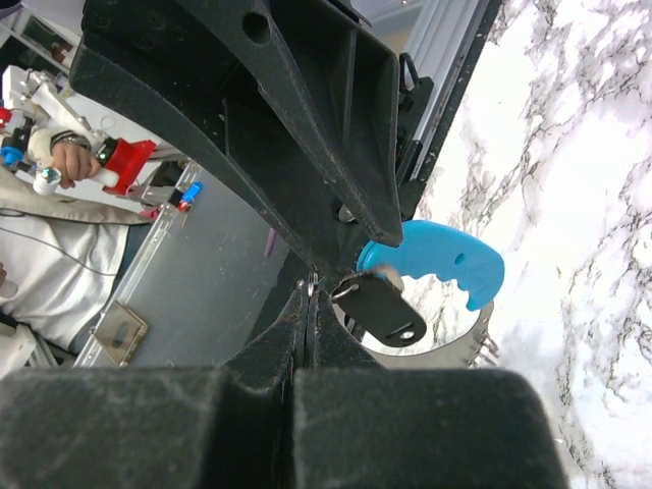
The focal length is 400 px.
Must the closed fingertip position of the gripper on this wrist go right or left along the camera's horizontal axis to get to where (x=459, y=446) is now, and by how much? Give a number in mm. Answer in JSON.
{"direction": "right", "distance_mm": 16}

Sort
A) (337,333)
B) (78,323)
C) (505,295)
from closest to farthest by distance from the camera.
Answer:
(337,333)
(505,295)
(78,323)

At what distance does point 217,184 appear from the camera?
2.365 ft

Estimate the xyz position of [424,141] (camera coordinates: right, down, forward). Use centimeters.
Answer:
(10.7, -11.8, 44.5)

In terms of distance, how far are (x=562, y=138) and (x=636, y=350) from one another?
184 millimetres

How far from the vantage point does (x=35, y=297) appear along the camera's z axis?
2.977ft

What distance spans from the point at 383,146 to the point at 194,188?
0.664 metres

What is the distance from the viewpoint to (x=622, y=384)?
0.239m

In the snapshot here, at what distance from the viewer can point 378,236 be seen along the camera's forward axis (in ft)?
0.441

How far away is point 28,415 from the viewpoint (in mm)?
32

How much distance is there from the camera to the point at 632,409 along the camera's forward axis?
0.758ft

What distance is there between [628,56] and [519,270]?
20.9 cm

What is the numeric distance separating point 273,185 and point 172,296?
0.541 meters

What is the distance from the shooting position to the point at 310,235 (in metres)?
0.158

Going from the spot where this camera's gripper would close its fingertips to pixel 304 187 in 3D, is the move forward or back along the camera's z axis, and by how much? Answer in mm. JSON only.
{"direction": "forward", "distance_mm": 20}

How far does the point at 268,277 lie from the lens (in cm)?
50.2

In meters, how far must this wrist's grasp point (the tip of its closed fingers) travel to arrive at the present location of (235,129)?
0.073

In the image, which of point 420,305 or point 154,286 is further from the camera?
point 154,286

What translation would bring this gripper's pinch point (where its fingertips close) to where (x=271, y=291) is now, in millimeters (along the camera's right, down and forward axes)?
(-63, 35, 337)

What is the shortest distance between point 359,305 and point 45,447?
13.1 centimetres

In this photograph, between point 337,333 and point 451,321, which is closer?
point 337,333

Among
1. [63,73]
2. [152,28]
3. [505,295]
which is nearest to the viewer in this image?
[152,28]

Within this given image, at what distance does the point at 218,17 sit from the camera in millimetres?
117

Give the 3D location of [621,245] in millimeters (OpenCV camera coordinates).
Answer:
(203, -1, 273)

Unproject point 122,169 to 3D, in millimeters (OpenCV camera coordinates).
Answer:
(-498, -187, 960)

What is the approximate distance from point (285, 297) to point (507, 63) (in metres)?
0.350
